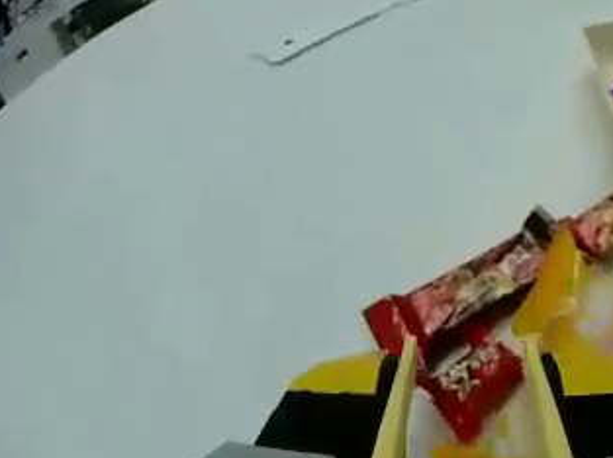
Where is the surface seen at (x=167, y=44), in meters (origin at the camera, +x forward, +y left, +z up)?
(0.523, 0.216, 0.240)

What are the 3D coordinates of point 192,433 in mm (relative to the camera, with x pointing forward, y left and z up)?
(171, 60, -92)

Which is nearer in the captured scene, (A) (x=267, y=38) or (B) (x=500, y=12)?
(B) (x=500, y=12)

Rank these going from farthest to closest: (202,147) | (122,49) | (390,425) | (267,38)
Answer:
(122,49)
(267,38)
(202,147)
(390,425)

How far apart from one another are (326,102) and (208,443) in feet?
0.78

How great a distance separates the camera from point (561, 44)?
0.27m

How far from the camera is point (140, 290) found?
0.774ft

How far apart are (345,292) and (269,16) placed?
406mm

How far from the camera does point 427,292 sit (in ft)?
0.54

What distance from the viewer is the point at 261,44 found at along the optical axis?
1.356ft

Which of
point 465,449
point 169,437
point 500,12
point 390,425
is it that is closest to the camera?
point 390,425

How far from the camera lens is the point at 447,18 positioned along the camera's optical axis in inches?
13.75

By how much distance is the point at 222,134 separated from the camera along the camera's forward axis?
314 millimetres

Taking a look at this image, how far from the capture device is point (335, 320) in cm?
18.5

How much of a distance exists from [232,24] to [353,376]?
50.6 centimetres

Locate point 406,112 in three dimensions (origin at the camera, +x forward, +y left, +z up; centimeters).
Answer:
(26.5, -6.5, 7.8)

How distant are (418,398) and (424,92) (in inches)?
8.32

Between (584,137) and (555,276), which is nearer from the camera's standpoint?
(555,276)

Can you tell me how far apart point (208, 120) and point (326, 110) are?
0.353ft

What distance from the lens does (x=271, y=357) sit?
0.18 metres

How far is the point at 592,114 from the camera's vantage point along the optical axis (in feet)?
0.69

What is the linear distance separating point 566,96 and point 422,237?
154mm

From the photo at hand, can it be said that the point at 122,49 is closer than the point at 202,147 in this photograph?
No
